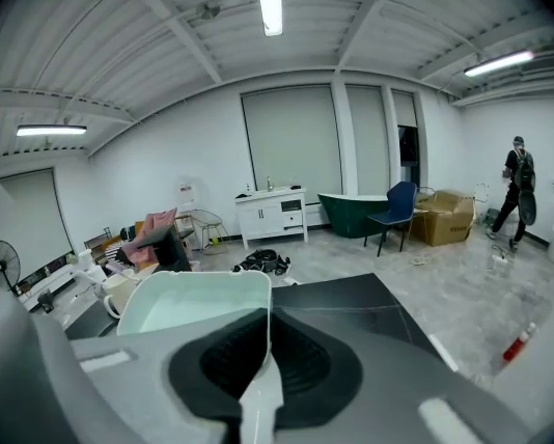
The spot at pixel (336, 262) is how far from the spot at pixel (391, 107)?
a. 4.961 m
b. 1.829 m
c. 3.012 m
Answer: c
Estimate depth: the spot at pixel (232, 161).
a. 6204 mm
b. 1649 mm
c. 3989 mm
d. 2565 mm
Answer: d
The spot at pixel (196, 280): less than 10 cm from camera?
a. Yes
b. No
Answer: b
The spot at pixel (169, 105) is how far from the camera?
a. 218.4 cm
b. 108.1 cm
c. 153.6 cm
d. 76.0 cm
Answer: a
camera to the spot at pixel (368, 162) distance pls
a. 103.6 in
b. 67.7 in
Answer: a
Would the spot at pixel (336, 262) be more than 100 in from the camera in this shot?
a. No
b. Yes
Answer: a
